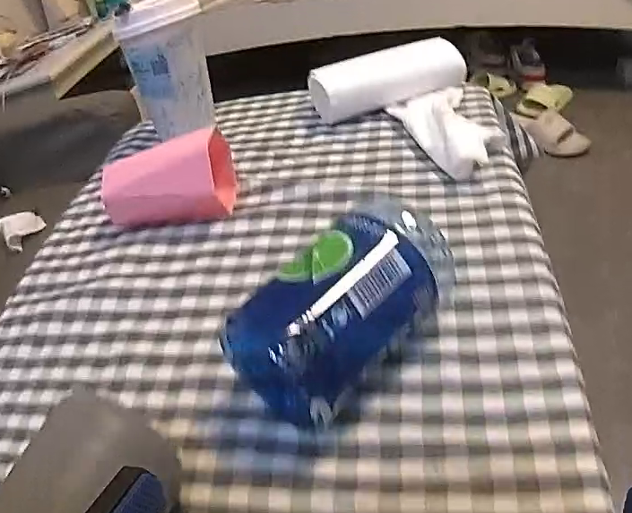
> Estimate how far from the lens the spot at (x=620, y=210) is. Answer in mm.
about 1124 millimeters
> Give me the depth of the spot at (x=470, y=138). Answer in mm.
about 399 millimeters
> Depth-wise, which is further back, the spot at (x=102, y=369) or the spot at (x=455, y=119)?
the spot at (x=455, y=119)
